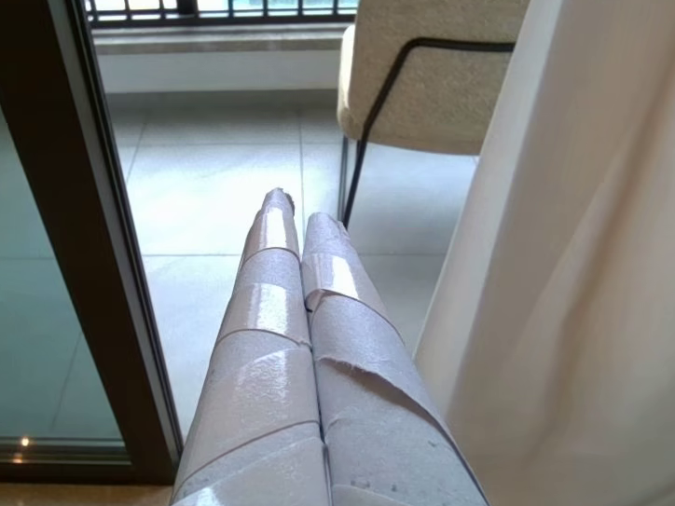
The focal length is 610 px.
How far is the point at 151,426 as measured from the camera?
968mm

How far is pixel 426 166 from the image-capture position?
6.255 feet

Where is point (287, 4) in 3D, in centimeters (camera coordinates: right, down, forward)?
(-17.3, -81.9, 204.2)

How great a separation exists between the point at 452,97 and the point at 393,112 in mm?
127

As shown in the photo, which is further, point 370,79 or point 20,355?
point 370,79

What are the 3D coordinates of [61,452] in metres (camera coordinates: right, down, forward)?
(-0.516, 0.374, 1.054)

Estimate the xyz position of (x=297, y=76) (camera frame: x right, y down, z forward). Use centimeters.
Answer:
(-14.6, -60.4, 212.8)

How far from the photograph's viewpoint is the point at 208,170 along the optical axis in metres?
1.878

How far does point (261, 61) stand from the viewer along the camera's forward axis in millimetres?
2084

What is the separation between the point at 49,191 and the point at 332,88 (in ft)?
5.417

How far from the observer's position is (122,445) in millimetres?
1048

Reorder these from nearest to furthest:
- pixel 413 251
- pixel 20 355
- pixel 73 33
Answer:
pixel 73 33 < pixel 20 355 < pixel 413 251

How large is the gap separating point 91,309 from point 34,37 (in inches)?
14.50

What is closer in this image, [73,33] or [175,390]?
[73,33]

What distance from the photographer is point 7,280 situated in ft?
2.408

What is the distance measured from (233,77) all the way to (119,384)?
1.477m

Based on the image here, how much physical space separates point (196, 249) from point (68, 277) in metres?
0.934

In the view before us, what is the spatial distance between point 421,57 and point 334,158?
76.1 cm

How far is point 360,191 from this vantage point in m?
1.814

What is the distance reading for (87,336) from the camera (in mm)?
791

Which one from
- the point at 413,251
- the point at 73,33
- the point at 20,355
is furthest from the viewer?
the point at 413,251

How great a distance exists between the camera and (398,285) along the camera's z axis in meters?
1.583

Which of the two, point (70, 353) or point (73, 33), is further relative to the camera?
point (70, 353)
